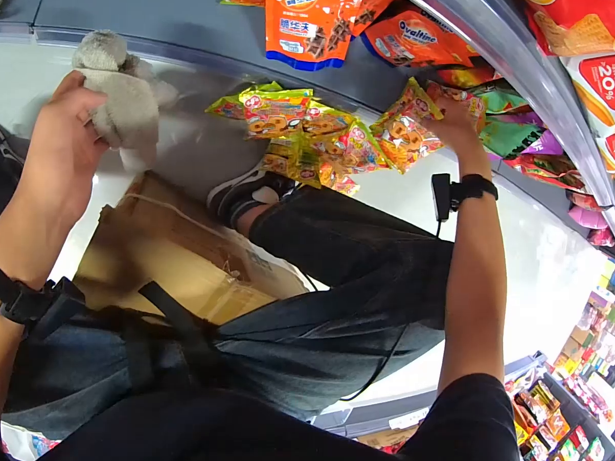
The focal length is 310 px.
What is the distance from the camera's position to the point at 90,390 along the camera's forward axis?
274 mm

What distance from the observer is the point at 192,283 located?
440 millimetres

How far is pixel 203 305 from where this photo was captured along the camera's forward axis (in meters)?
0.46

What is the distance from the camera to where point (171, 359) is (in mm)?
362

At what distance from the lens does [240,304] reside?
483 mm

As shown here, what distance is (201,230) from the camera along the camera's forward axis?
1.798ft

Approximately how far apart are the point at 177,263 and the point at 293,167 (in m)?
0.33

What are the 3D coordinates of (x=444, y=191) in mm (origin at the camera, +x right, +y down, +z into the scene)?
(209, -54, 440)

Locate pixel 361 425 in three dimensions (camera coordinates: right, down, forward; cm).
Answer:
(27.0, 84.7, 116.5)

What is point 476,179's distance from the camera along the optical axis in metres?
0.40

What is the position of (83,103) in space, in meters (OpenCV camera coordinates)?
(-0.176, -0.101, 0.187)

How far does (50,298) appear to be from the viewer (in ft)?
0.66

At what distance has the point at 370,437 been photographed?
1.16 metres
